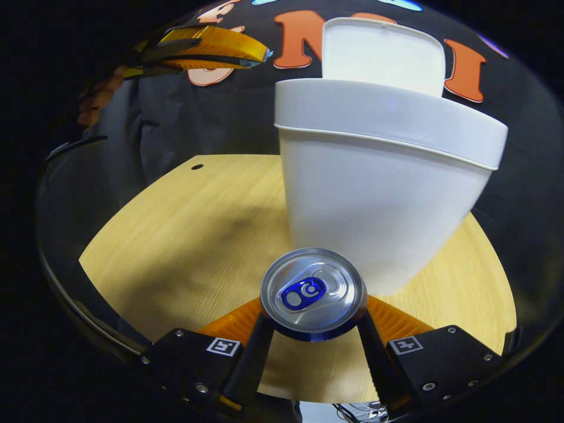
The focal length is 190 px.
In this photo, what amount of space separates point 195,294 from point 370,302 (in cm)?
22.2

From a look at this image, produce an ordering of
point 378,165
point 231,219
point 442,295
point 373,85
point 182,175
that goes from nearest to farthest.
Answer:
point 373,85, point 378,165, point 442,295, point 231,219, point 182,175

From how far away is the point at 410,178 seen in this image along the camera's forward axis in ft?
0.340

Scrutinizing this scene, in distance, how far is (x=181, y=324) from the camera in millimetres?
178

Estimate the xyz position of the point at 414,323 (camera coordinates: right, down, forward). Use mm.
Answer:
(74, 76, 71)

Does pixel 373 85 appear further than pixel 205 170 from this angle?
No

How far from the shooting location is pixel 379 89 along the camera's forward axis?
0.078m

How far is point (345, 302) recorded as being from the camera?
9.8cm

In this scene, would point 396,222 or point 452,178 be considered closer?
point 452,178

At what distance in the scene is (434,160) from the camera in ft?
0.286

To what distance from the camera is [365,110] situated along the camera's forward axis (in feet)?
0.297

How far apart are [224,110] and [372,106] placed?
636 mm

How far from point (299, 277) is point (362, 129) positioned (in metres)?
0.113

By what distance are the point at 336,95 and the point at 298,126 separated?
1.38 inches

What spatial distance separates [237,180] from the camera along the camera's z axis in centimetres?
45.8

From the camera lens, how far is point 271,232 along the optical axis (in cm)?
30.7

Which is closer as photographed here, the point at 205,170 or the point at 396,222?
the point at 396,222

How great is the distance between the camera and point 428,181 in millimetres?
98

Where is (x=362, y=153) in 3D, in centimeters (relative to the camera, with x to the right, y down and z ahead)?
(5.1, -4.3, 10.9)

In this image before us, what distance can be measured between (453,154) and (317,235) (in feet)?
0.458

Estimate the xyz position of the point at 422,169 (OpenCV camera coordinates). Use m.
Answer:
(0.091, -0.033, 0.095)

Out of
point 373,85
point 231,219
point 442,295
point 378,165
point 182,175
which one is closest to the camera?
point 373,85

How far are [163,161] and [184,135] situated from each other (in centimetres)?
15.4
